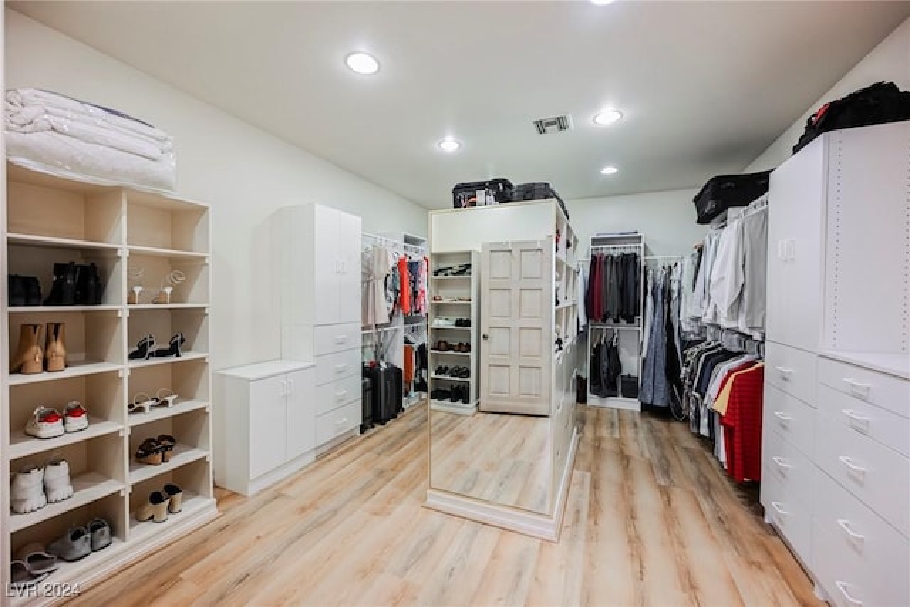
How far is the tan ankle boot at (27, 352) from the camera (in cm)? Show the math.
Edges: (28, 323), (26, 374)
Physical size across the line of sight ~ 23.3 cm
Size in pixels = sqrt((28 - 26)**2 + (374 - 323)**2) = 51 px
Focal length ~ 370 px
Depth = focal length * physical size / size in pixels = 370 * 23.3 / 51 = 169.0 cm
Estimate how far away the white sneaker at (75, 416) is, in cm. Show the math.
Edges: (75, 401), (75, 432)
Physical size across the line of sight ~ 15.1 cm
Size in pixels = 432 - 401 = 31 px
Depth = focal length * physical size / size in pixels = 370 * 15.1 / 31 = 180.2 cm
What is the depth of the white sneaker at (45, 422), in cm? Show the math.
Edges: (25, 428), (65, 428)
Physical size across the line of sight ~ 18.5 cm
Size in pixels = 65 - 25 = 40 px
Depth = focal length * physical size / size in pixels = 370 * 18.5 / 40 = 171.1 cm
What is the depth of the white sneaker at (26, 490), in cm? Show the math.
Edges: (28, 468), (28, 513)
Physical size across the line of sight ~ 19.8 cm
Size in pixels = 513 - 468 = 45 px
Depth = focal length * physical size / size in pixels = 370 * 19.8 / 45 = 162.8 cm
